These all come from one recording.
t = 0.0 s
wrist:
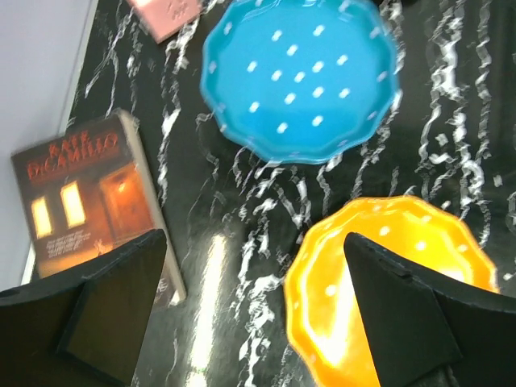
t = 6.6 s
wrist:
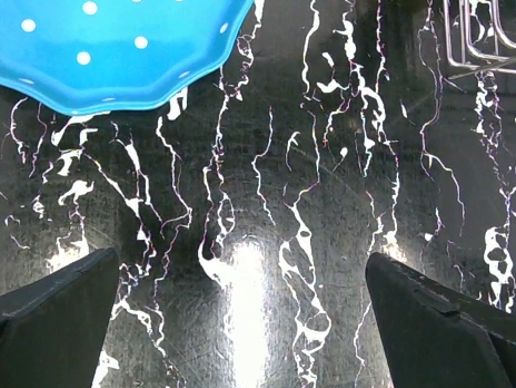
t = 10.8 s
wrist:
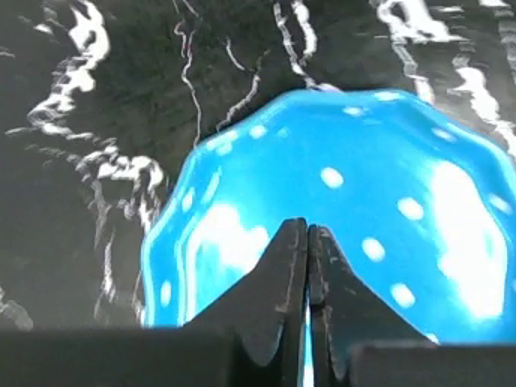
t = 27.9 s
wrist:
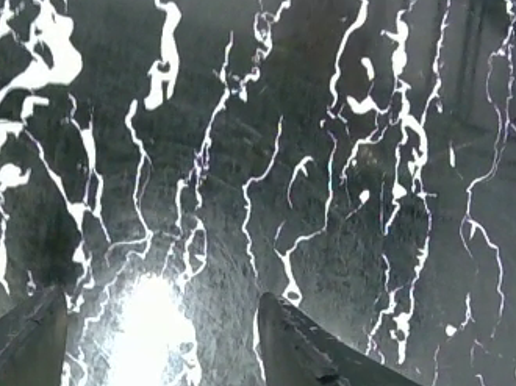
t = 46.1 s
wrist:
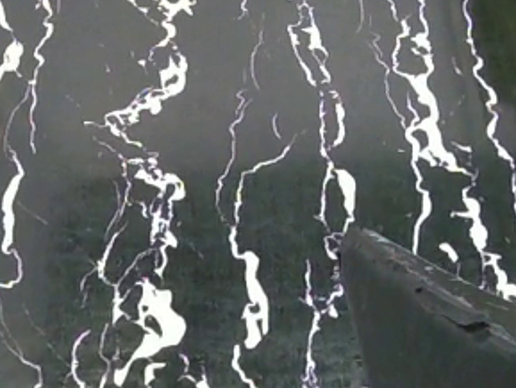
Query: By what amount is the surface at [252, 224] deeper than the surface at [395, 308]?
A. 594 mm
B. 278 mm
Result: B
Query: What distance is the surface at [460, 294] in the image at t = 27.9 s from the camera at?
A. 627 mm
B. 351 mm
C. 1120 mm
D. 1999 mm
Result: B
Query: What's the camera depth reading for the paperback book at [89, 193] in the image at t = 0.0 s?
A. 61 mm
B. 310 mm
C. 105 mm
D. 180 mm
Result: B
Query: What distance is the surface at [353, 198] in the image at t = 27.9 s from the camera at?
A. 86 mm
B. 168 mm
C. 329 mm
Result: C
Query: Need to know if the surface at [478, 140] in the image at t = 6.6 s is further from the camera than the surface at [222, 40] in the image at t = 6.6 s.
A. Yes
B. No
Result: A
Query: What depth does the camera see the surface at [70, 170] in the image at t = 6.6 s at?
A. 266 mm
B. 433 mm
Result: A
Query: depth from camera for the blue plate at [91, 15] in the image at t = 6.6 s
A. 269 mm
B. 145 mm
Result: A
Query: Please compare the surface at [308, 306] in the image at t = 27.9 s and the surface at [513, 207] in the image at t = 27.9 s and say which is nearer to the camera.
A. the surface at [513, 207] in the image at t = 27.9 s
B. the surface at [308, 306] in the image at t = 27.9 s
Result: B
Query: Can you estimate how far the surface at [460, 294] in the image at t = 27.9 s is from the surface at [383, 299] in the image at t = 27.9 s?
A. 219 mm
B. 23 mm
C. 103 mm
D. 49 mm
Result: D
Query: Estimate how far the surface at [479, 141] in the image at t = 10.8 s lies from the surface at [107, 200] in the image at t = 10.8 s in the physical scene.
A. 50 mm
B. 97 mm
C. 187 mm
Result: C
